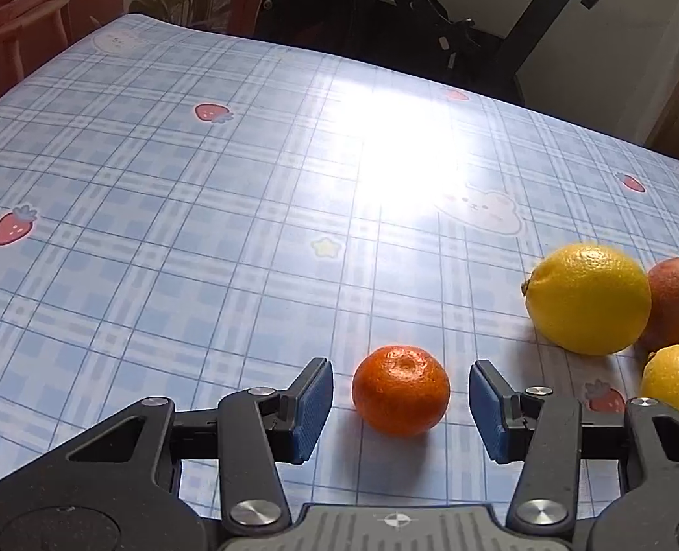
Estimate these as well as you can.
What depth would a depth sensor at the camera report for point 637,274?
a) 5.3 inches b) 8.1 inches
b
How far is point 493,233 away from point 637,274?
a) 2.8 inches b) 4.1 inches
b
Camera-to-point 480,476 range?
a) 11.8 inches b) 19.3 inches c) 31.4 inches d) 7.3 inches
d
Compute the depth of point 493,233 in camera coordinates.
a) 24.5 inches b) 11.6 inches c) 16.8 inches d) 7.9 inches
b
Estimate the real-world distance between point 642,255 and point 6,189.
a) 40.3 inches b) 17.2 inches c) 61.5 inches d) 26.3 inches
b
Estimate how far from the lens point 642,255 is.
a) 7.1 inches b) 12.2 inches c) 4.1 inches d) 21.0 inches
b
